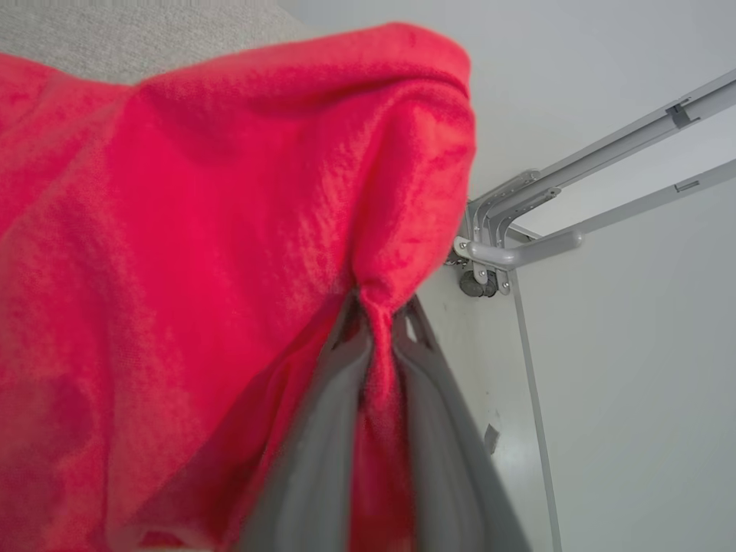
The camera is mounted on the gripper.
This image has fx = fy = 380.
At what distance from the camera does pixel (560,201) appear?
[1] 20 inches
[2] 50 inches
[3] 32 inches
3
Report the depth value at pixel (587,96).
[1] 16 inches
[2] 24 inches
2
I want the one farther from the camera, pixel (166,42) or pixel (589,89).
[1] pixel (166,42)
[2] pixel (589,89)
2
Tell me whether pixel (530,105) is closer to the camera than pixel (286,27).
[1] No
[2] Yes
1
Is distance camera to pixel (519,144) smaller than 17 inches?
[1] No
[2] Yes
1
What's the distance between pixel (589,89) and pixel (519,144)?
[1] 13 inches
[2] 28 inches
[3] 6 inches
3
